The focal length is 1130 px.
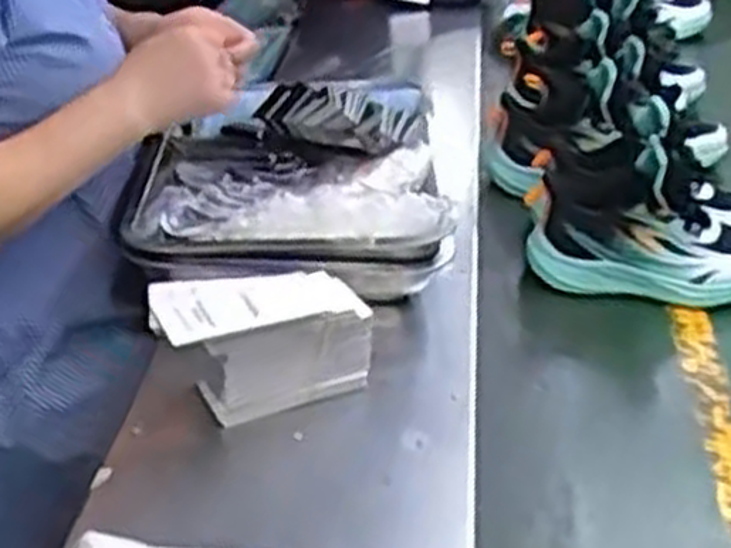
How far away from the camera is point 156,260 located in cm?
86.6

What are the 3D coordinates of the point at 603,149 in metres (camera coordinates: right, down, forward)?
(0.218, -0.115, 1.055)

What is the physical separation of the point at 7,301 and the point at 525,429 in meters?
0.420

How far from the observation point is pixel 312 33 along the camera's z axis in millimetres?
1697

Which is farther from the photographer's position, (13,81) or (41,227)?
(41,227)

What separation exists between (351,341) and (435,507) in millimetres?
135

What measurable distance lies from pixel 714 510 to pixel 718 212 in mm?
323

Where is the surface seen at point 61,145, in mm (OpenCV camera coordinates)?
(-231, -97, 845)

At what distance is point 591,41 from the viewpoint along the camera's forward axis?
120.9cm

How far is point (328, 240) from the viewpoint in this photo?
2.818ft

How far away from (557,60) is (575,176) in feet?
0.945

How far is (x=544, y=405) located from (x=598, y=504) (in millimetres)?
128

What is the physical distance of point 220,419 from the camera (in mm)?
769

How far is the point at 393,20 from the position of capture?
5.156ft

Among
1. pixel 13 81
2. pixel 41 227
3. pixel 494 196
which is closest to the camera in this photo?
pixel 13 81

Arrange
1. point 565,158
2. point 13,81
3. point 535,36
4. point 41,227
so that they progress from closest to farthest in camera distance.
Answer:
point 13,81 → point 41,227 → point 565,158 → point 535,36

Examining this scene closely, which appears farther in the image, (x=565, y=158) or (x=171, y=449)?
(x=565, y=158)

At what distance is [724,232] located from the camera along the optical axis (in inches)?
38.04

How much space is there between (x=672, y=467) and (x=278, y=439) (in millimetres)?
265

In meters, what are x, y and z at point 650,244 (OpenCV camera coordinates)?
(0.232, -0.025, 0.947)

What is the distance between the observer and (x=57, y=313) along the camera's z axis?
92.0 cm

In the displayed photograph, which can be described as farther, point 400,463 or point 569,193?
point 569,193

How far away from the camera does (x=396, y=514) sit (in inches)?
27.98
